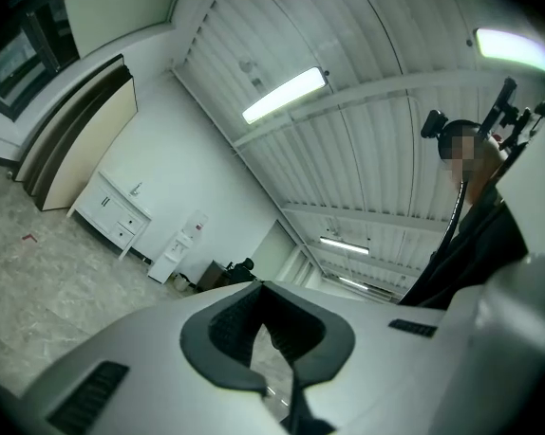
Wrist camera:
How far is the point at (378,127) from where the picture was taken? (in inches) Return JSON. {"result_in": 48.4}
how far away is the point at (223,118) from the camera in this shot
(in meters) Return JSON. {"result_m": 2.314}
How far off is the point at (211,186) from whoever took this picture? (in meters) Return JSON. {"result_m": 2.598}
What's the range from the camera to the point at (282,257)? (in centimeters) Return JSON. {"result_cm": 453.3}
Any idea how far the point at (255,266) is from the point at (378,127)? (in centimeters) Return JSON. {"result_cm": 381.5}
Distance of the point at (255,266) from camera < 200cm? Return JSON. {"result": false}
